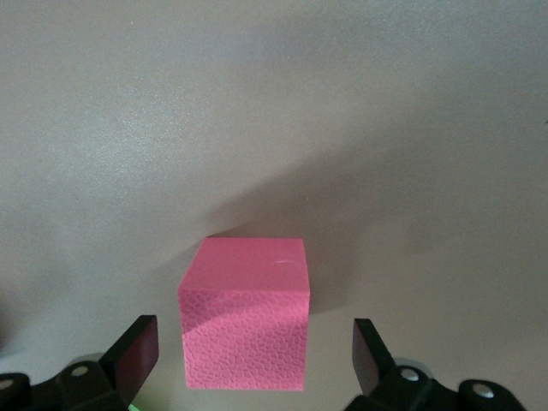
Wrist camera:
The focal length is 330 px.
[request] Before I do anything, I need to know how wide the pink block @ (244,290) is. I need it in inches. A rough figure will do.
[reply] 2
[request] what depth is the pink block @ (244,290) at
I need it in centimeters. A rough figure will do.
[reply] 15
